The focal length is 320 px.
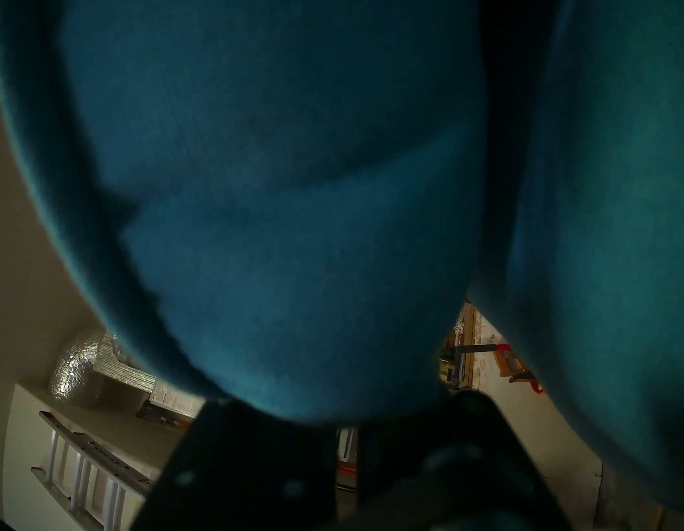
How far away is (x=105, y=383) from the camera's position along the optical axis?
1.97 m

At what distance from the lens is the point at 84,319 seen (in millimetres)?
2127

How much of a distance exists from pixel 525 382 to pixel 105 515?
1.86 meters

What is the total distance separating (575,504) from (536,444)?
0.30m

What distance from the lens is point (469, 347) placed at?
119.2 cm

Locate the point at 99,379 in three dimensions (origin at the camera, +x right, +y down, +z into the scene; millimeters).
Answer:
(-1638, 777, 1926)

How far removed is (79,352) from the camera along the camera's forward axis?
6.076ft

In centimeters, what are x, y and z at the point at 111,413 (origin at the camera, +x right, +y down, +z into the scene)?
(-154.6, 100.0, 189.9)

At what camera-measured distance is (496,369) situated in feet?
4.06

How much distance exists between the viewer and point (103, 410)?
188.9 centimetres

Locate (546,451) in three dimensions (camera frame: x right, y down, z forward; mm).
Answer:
(785, 726, 1080)

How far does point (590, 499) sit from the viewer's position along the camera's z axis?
3.141 ft

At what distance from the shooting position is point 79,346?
6.143ft

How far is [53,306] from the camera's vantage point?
187.8cm
